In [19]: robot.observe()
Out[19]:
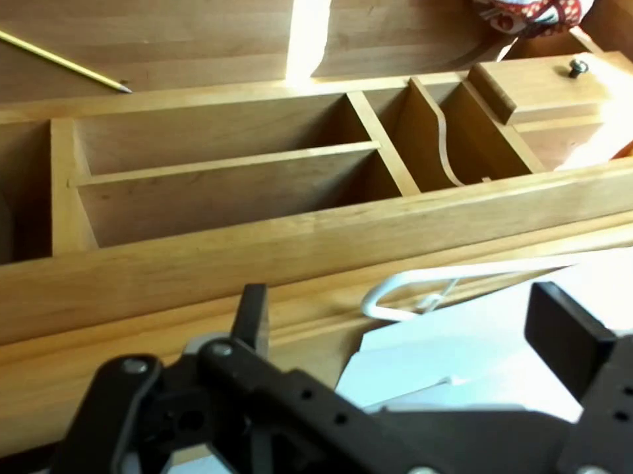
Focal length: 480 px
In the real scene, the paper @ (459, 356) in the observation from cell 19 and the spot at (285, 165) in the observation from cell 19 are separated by 224 millimetres, point to point.
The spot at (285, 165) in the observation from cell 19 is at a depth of 429 millimetres.
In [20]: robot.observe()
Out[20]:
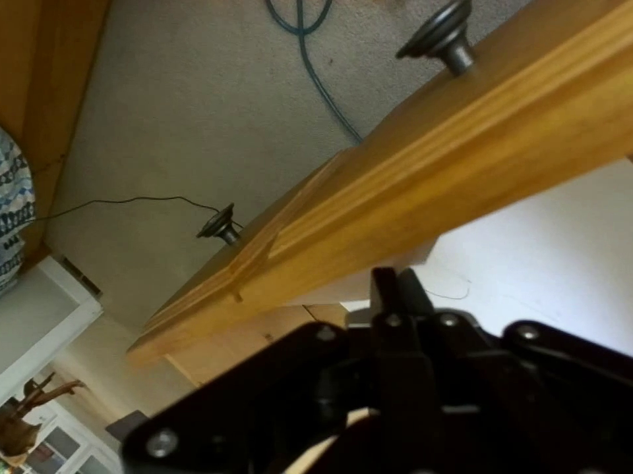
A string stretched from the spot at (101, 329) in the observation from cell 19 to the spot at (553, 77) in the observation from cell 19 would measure 518 millimetres.
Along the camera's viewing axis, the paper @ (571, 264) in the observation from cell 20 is 240 millimetres out.
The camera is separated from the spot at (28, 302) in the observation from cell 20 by 2562 millimetres.
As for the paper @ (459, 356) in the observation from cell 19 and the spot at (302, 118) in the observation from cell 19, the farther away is the spot at (302, 118) in the observation from cell 19.
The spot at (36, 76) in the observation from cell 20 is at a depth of 1052 millimetres.
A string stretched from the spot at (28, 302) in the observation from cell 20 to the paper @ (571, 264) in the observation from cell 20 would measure 2878 millimetres.
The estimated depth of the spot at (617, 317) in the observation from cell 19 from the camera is 510 millimetres.
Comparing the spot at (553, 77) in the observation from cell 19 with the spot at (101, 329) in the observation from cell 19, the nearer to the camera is the spot at (101, 329) in the observation from cell 19.
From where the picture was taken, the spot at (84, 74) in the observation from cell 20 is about 1324 millimetres away.
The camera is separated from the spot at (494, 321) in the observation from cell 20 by 293 millimetres.
